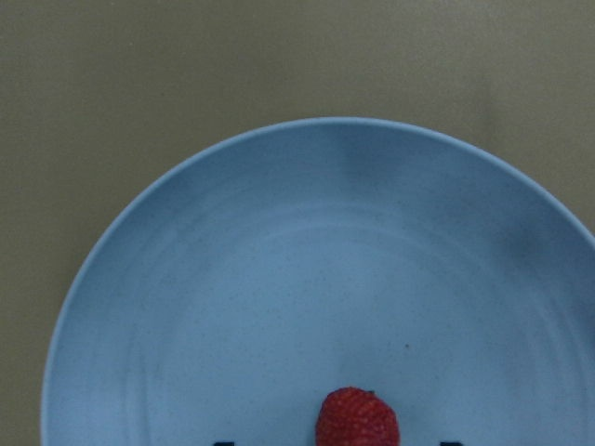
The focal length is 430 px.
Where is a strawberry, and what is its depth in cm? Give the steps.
Position in the image: (358, 419)
Edges: (318, 416), (395, 416)
Size in the image = 395 − 318 = 77 px
Real size ≈ 3.1 cm
Depth = focal length × real size ÷ size in the image = 430 × 3.1 ÷ 77 = 17.3 cm
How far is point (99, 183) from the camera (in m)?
0.198
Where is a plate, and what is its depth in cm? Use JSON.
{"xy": [307, 261], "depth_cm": 18.2}
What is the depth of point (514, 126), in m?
0.181
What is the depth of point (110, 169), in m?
0.198
